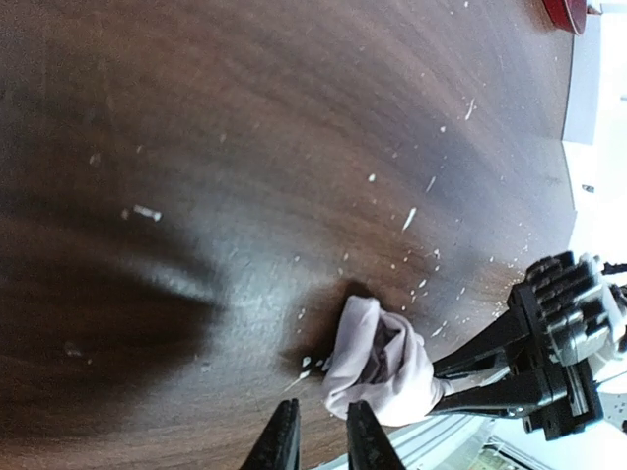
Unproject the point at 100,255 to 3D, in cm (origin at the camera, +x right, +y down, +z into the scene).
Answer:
(-5.6, 0.5, 7.5)

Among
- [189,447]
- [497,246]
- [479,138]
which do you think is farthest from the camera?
[497,246]

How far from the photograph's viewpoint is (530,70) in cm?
22.7

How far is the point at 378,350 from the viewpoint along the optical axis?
138 mm

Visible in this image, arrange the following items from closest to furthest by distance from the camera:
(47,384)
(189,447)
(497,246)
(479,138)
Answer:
1. (47,384)
2. (189,447)
3. (479,138)
4. (497,246)

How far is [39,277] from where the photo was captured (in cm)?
6.5

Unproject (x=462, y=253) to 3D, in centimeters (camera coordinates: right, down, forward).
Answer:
(10.0, 1.2, 20.7)

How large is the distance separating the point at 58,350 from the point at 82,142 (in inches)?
2.25

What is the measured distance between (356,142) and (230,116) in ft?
0.17

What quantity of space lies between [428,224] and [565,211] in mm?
510

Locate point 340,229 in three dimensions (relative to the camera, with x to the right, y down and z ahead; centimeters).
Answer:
(1.0, -0.2, 12.7)

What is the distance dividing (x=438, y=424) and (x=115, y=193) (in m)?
0.36

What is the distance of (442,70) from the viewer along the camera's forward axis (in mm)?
143

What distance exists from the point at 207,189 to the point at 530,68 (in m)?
0.29

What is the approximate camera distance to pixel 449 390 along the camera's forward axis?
169 mm

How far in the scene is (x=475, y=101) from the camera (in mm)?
172

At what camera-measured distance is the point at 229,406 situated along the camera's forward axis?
0.377ft

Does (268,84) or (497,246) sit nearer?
(268,84)

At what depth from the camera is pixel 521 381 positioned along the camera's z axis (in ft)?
0.44

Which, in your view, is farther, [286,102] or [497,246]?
[497,246]

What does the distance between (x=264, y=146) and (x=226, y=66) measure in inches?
1.06

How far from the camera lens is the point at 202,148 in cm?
8.6
